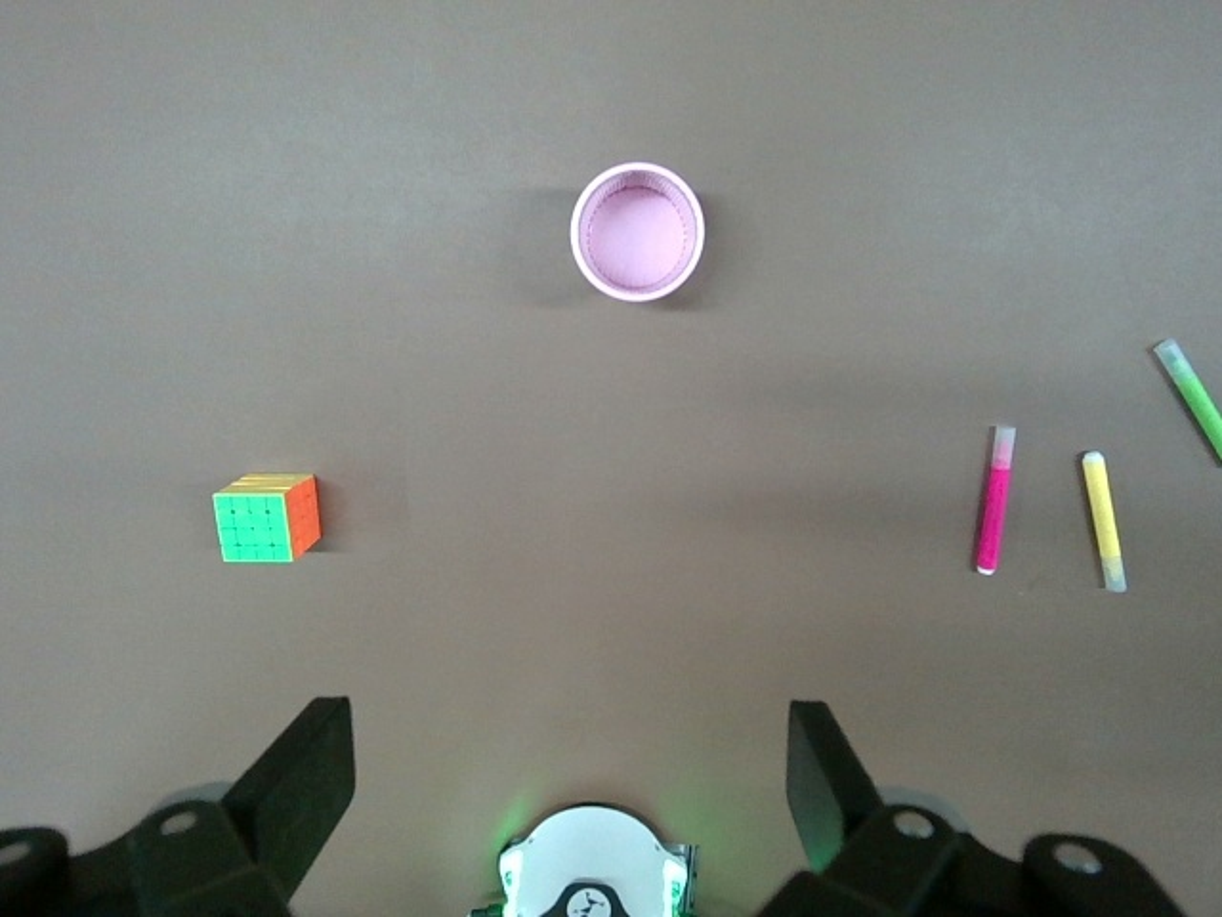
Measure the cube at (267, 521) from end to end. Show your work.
Physical span ~ 7.4 cm
Opposite edges: (267, 474), (267, 562)
Apparent span = 562 - 474 = 88 px
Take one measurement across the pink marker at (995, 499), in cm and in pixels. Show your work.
Physical span ~ 13.1 cm
Opposite edges: (986, 574), (1004, 426)
Apparent span = sqrt((1004 - 986)**2 + (574 - 426)**2) = 149 px
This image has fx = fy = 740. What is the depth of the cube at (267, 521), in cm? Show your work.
Depth = focal length * physical span / apparent span = 740 * 7.4 / 88 = 62.2 cm
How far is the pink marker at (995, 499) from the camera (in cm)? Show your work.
Depth = focal length * physical span / apparent span = 740 * 13.1 / 149 = 65.1 cm
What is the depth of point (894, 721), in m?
0.699
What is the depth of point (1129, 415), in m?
0.617
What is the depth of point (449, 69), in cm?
55.8
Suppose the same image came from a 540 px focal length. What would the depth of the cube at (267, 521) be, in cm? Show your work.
Depth = focal length * physical span / apparent span = 540 * 7.4 / 88 = 45.4 cm
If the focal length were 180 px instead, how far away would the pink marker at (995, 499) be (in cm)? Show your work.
Depth = focal length * physical span / apparent span = 180 * 13.1 / 149 = 15.8 cm
